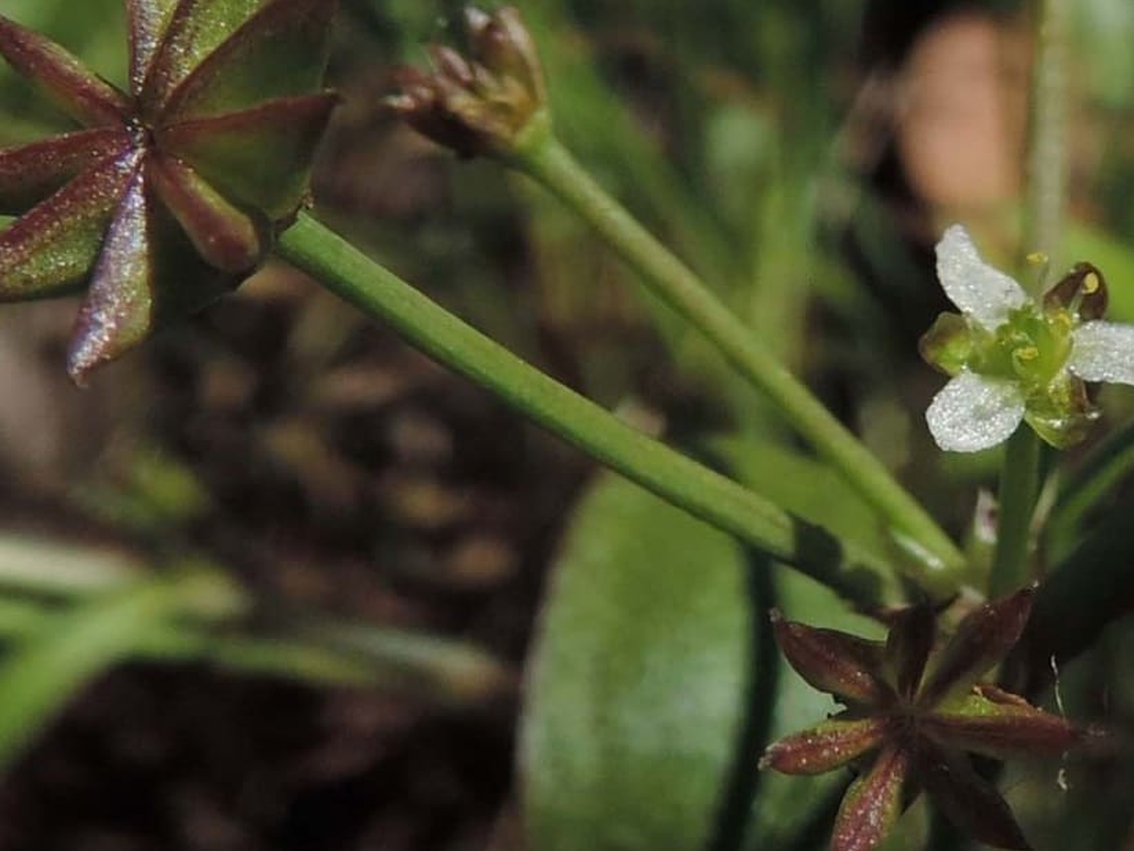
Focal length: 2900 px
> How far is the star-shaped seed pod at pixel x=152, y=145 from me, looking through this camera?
roughly 0.075 m
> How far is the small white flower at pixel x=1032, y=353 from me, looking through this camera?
roughly 0.082 m
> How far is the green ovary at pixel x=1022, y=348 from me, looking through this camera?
roughly 0.082 m
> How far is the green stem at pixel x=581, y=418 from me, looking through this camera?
roughly 0.077 m
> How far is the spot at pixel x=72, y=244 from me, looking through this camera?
roughly 0.075 m
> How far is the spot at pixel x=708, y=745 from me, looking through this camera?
roughly 0.101 m
